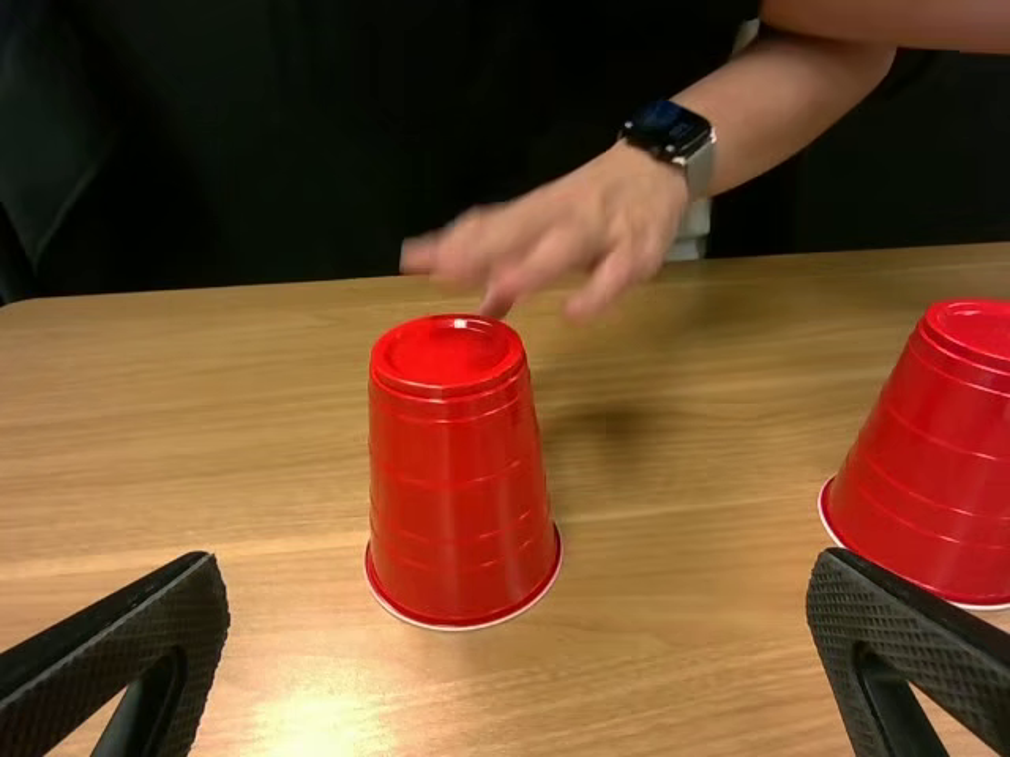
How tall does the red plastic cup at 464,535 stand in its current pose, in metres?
Roughly 0.110 meters.
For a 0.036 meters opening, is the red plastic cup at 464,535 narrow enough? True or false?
False.
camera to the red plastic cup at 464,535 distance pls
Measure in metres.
Roughly 0.251 meters.
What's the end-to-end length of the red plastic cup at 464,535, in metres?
Roughly 0.135 meters.
